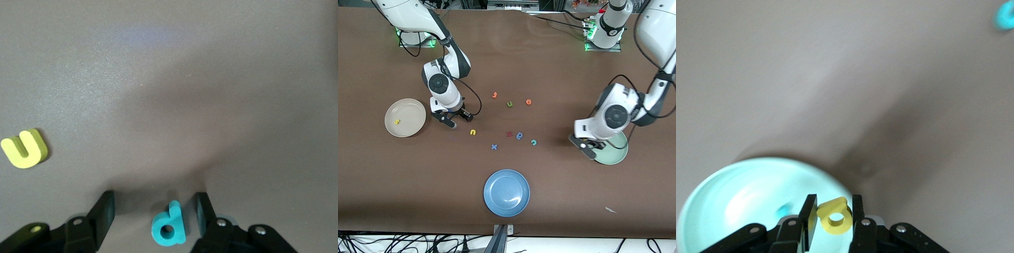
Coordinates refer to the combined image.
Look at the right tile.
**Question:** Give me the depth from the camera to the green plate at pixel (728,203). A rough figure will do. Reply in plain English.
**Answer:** Around 227 millimeters.

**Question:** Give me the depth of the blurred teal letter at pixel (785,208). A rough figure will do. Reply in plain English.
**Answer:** Around 227 millimeters.

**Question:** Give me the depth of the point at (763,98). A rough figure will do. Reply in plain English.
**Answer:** Around 212 millimeters.

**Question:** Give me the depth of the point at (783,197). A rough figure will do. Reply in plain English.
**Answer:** Around 226 millimeters.

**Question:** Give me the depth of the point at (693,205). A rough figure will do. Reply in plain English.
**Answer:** Around 210 millimeters.

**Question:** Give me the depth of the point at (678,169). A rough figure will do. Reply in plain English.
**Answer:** Around 226 millimeters.

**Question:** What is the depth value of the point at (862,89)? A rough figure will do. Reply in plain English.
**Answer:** Close to 211 millimeters.

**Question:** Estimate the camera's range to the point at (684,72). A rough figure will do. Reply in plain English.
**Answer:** The camera is 207 millimeters from the point at (684,72).

